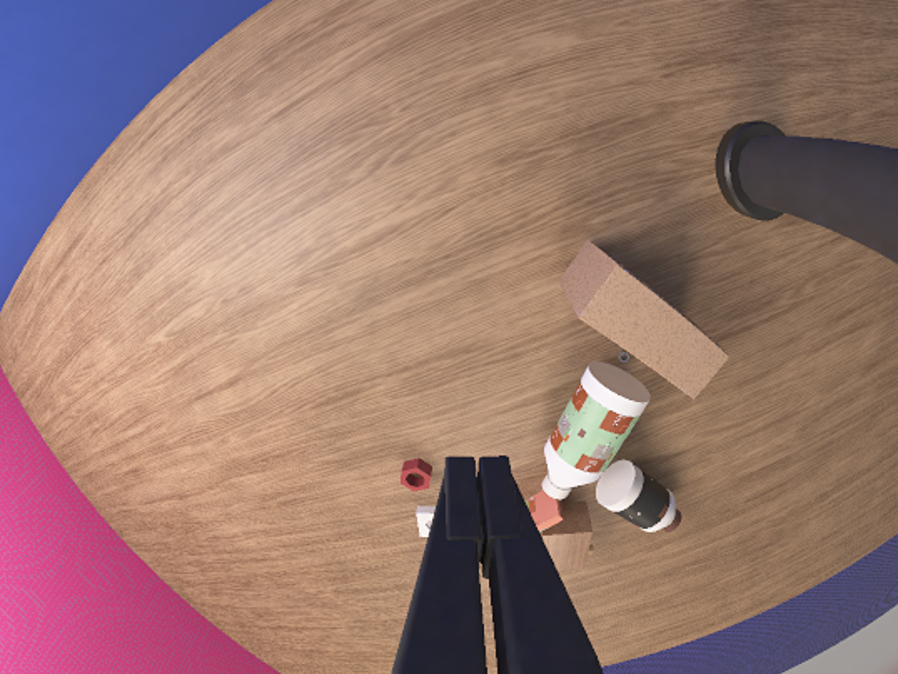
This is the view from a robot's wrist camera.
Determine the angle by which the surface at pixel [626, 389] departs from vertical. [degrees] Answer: 1 deg.
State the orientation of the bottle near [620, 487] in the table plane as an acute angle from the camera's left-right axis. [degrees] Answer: 36 deg.
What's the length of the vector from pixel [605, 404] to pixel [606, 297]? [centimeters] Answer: 10.8cm.
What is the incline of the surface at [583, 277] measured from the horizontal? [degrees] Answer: 90 deg.
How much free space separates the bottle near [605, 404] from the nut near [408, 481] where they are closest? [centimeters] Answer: 11.8cm.
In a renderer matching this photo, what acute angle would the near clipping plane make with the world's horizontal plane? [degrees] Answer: 24 deg.
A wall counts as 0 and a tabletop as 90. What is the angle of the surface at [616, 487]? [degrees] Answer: 0 deg.
